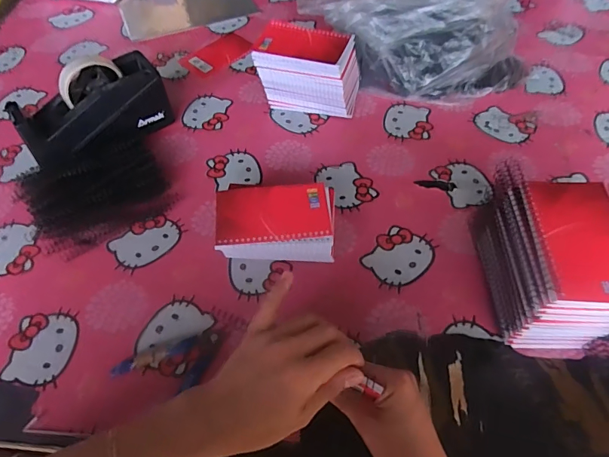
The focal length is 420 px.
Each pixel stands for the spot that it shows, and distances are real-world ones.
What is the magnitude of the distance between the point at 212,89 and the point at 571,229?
578mm

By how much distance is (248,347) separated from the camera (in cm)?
34.4

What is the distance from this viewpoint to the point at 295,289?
48.9 cm

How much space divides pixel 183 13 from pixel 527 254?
36.63 inches

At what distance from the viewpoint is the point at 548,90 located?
2.309 ft

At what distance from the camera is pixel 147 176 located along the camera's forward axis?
0.57m

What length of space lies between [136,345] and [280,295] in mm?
196

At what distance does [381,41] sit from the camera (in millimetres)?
648

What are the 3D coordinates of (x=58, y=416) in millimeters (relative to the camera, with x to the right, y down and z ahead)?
(-244, 187, 418)

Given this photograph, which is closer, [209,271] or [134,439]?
[134,439]

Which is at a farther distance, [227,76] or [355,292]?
[227,76]

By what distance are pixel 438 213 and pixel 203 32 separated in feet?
1.96

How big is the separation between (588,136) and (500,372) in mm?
420

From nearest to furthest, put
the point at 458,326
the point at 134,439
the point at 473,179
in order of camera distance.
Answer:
the point at 134,439 < the point at 458,326 < the point at 473,179

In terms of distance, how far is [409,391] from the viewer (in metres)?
0.35

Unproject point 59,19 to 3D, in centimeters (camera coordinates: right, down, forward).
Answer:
(-50.9, -43.6, 87.8)

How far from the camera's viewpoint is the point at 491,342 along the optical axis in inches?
17.89

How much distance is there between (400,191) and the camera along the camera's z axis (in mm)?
582

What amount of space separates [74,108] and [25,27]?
1.502ft

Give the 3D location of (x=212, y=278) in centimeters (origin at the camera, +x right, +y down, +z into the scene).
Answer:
(-11.1, 6.0, 50.7)

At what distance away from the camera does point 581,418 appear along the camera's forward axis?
0.41m

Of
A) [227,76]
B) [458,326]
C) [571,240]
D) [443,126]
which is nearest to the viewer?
[571,240]

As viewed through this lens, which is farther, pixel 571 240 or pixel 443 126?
pixel 443 126
